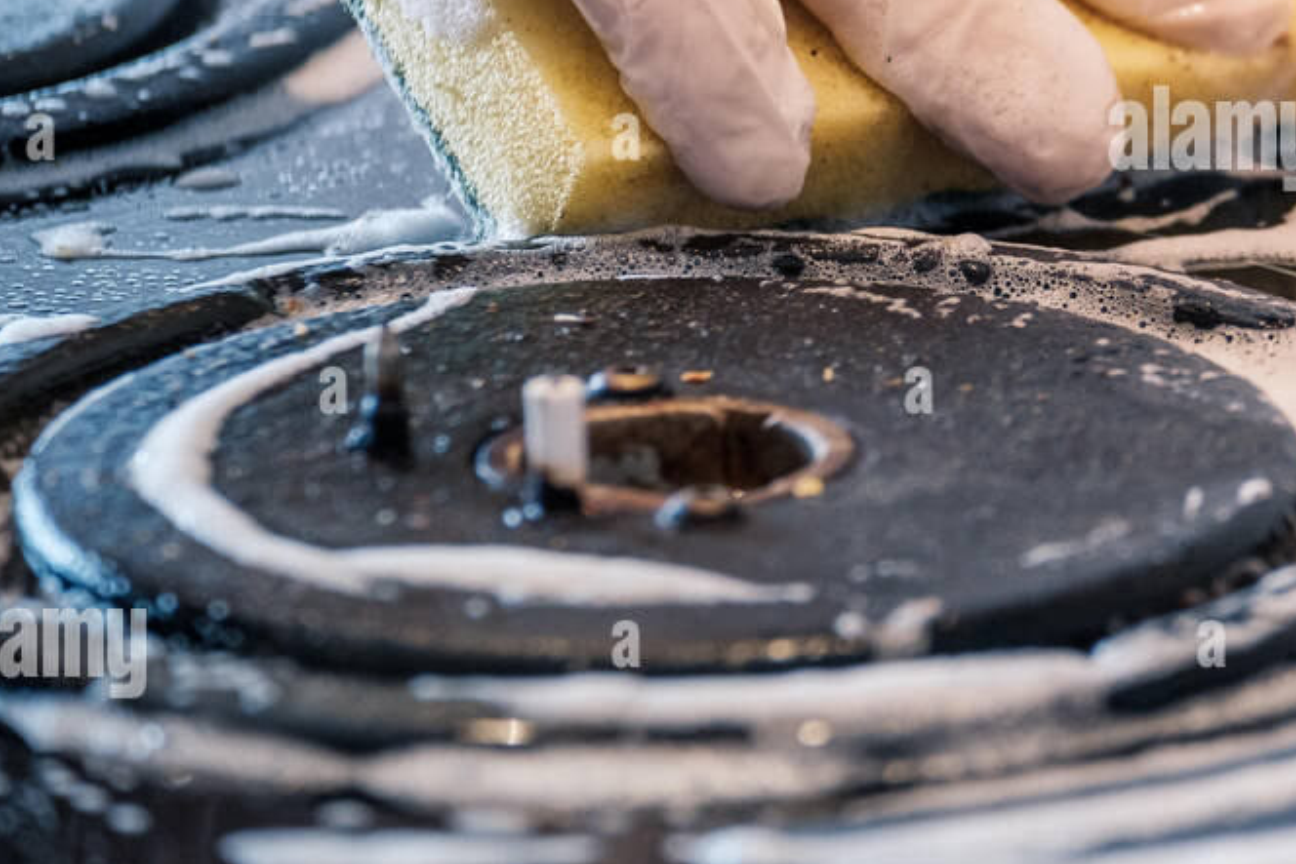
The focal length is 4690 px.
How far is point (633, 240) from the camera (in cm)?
54.0
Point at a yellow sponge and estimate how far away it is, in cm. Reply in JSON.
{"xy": [861, 141], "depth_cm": 55.8}
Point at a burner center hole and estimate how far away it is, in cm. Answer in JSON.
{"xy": [689, 453], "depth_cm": 48.4}
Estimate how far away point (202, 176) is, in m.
0.575
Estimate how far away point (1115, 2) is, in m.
0.576
